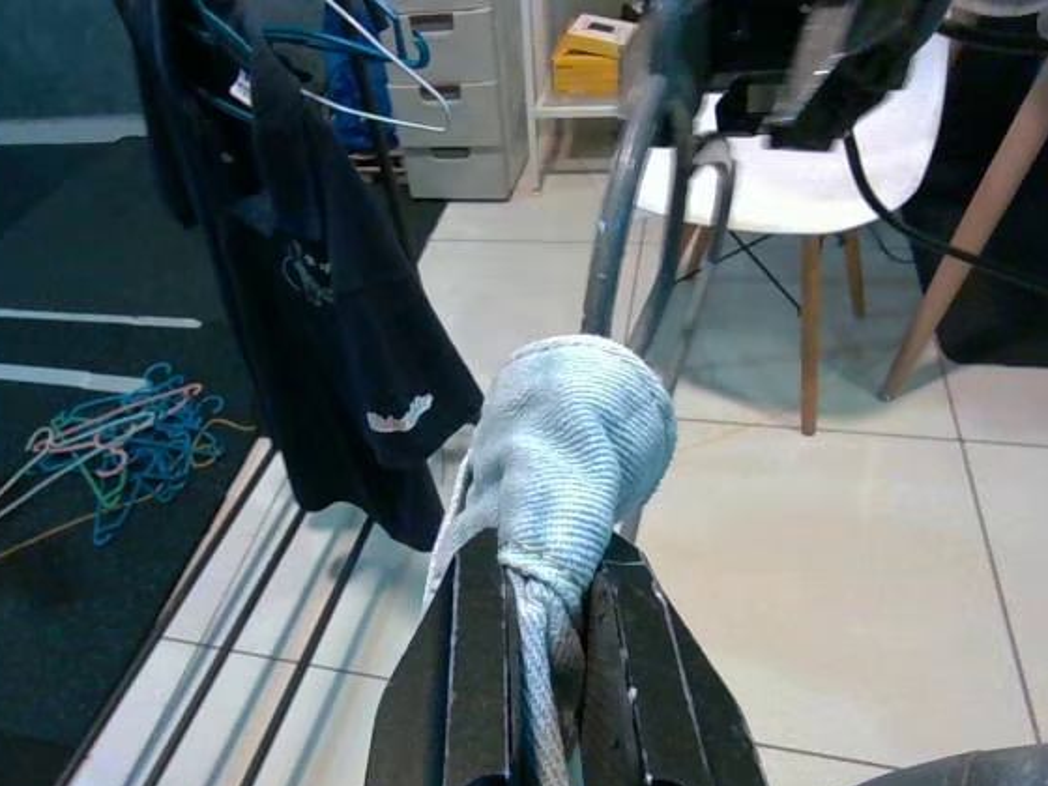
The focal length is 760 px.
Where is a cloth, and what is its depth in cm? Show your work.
Pixel: (363, 384)
Edges: (223, 297), (390, 224)
Span in the image = √((390 - 223)² + (297 - 224)²) = 182 px
True span ≈ 17.6 cm
Depth = focal length × true span / span in the image = 760 × 17.6 / 182 = 73.5 cm
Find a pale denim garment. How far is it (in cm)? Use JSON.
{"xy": [571, 448], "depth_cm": 9.4}
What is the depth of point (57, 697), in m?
1.00
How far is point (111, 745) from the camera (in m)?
0.96
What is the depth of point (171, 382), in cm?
137.0
